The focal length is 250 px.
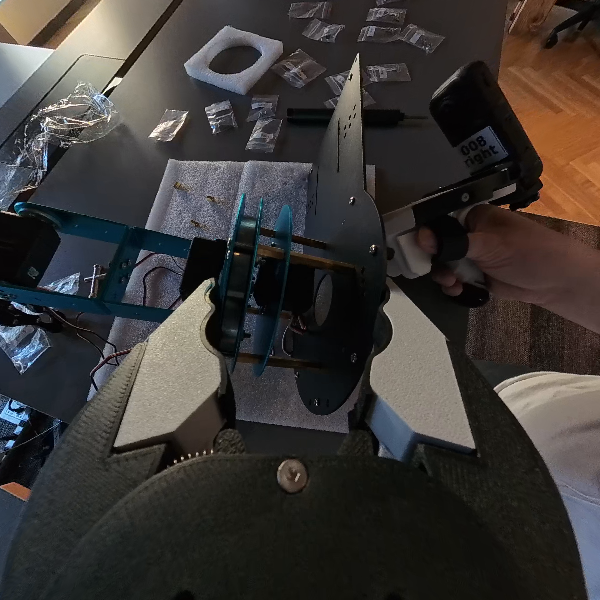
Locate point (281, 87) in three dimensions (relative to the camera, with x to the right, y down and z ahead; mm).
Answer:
(-29, -328, 389)

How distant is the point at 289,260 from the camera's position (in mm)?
126

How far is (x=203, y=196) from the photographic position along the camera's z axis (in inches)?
12.89

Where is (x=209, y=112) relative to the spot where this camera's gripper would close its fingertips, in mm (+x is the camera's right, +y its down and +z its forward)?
(-135, -268, 226)

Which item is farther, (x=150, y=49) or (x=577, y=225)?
(x=577, y=225)

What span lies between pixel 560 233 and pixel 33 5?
13.742 feet

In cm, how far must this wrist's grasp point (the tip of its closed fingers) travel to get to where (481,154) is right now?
21.1

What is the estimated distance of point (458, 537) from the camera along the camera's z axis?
0.042 m

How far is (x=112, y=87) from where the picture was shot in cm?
42.3

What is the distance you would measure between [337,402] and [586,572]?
10.08 inches

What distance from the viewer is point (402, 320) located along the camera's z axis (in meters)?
0.097

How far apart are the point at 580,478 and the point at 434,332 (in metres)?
0.269

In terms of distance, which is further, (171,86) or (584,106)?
(584,106)

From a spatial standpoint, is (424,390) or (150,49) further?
(150,49)

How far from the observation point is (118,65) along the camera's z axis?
17.22 inches

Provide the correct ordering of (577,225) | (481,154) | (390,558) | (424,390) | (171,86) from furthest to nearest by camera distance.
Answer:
(577,225)
(171,86)
(481,154)
(424,390)
(390,558)

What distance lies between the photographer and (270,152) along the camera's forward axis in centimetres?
34.7

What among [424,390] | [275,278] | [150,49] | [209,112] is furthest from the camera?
[150,49]

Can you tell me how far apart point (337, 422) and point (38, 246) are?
25.2 centimetres

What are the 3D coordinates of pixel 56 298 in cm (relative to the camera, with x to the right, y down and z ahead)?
(-14.6, -0.1, 15.1)

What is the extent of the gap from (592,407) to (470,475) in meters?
0.328

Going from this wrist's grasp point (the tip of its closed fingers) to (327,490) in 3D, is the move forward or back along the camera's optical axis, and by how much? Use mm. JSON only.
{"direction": "back", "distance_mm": 105}

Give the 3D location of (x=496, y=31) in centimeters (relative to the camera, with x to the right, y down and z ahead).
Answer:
(30.8, -42.0, 39.4)

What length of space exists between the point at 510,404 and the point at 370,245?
0.319 metres

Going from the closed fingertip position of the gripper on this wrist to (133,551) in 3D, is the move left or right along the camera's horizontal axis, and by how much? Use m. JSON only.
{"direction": "left", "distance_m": 0.027}

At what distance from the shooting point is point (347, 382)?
13.0cm

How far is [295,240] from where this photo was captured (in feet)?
0.590
